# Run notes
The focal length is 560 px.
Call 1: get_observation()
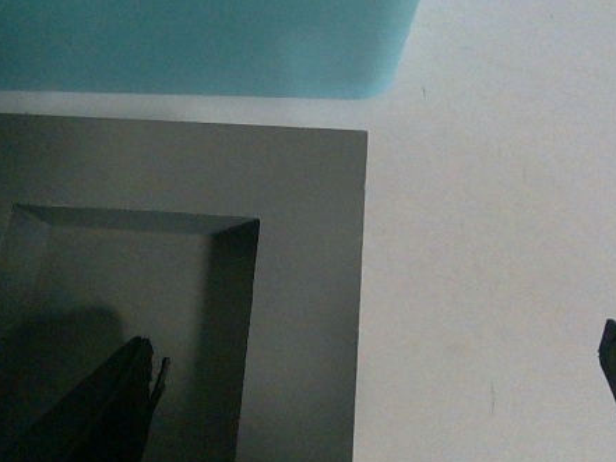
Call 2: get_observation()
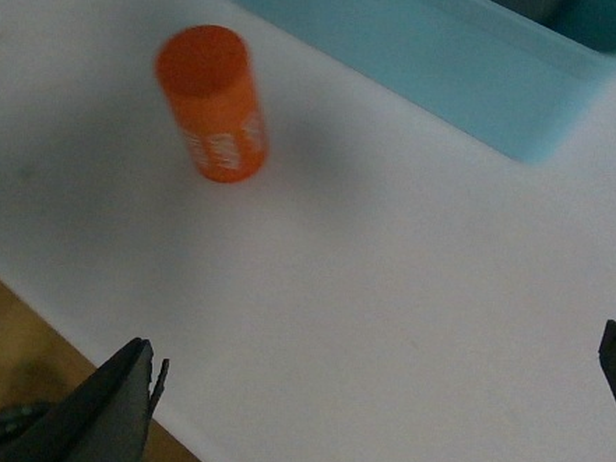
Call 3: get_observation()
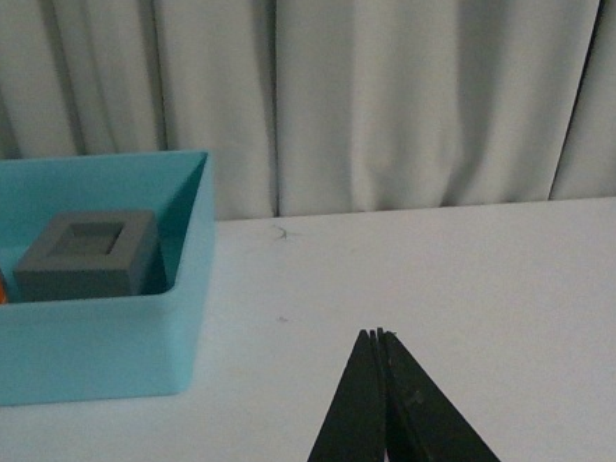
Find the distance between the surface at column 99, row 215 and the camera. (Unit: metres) 0.496
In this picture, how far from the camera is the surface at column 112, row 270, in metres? 0.429
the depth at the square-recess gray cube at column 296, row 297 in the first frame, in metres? 0.107
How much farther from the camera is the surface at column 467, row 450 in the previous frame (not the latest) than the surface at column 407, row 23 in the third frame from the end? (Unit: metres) 0.101
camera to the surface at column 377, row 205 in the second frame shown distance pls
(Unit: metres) 0.317
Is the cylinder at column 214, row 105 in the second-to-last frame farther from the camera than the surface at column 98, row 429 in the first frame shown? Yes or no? yes
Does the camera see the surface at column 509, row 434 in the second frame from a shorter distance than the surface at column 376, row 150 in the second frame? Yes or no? yes
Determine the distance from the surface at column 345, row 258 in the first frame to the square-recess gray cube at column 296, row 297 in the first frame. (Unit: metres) 0.012
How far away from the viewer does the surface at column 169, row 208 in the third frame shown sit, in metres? 0.593
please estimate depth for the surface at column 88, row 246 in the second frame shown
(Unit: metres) 0.312
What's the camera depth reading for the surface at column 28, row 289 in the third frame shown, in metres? 0.438
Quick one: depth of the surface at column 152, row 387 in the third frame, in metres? 0.422
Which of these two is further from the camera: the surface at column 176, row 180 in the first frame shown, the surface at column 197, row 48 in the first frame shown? surface at column 197, row 48 in the first frame shown
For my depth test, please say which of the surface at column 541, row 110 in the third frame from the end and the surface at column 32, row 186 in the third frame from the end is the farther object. surface at column 541, row 110 in the third frame from the end
